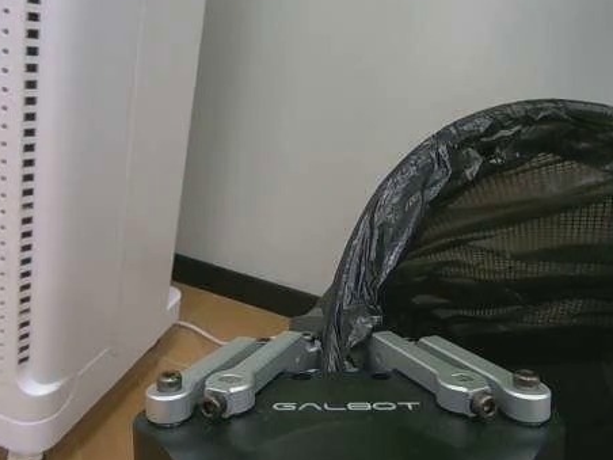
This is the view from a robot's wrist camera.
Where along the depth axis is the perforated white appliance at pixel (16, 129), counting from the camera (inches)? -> About 17.8 inches from the camera.
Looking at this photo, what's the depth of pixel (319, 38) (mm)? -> Pixel (319, 38) sits about 869 millimetres away.
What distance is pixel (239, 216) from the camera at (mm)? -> Around 1012 millimetres.
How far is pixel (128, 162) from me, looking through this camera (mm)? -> Depth: 579 millimetres.
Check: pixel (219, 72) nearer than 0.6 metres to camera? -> No.
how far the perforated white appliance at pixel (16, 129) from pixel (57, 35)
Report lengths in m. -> That's roughly 0.089 metres.
